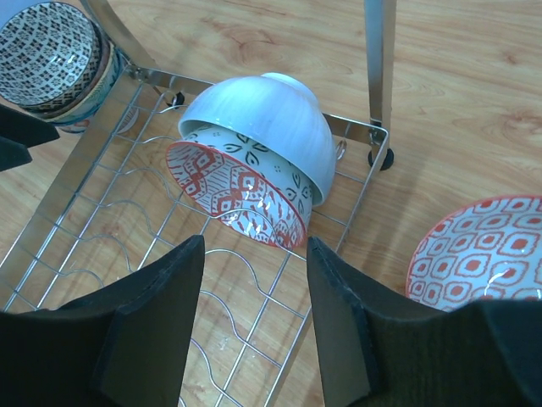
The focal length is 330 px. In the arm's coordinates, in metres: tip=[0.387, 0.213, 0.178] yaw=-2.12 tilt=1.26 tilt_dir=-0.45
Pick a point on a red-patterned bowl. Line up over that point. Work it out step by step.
Red-patterned bowl: at (483, 252)
Spot straight below the gripper: (312, 287)
Error right in the image ≈ 0.126 m
Error up in the image ≈ 0.013 m
Image right, in the arm's axes = (cos(yaw), sin(yaw)) = (cos(-2.12), sin(-2.12)) = (-0.522, -0.853)
Image up, in the arm's axes = (-sin(yaw), cos(yaw)) = (0.853, -0.522)
Move = error right × image right + error up × image up = 0.126 × (-0.522, -0.853) + 0.013 × (0.853, -0.522) = (-0.055, -0.114) m
New position = tip + move = (0.387, 0.213) + (-0.055, -0.114) = (0.332, 0.099) m
Length of the move = √((-0.055)² + (-0.114)²) = 0.127 m
Already lined up (within 0.02 m)? 0.127 ≥ 0.02, so no
